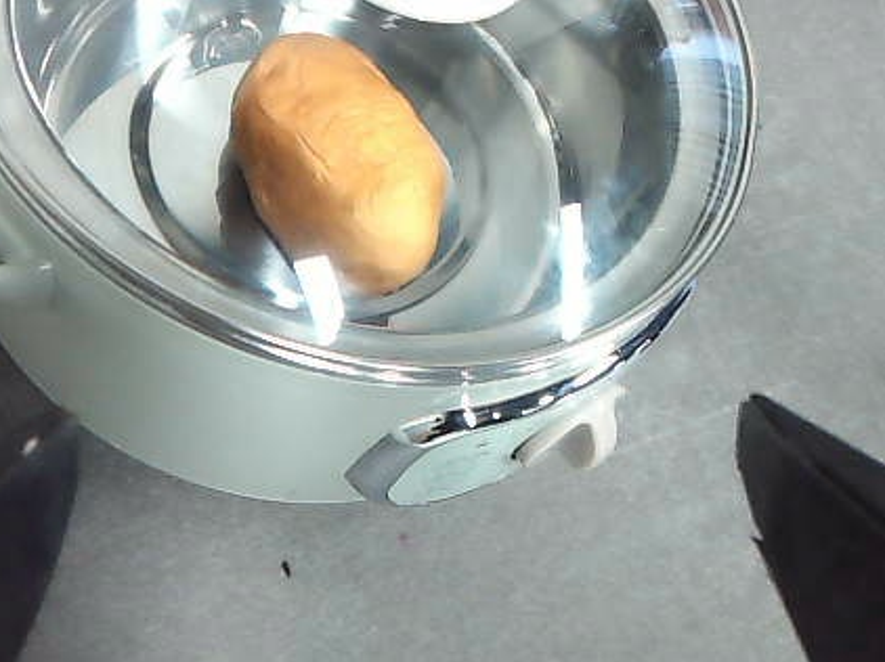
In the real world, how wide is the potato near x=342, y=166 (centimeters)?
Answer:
8.6cm
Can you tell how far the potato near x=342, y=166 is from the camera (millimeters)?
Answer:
292mm
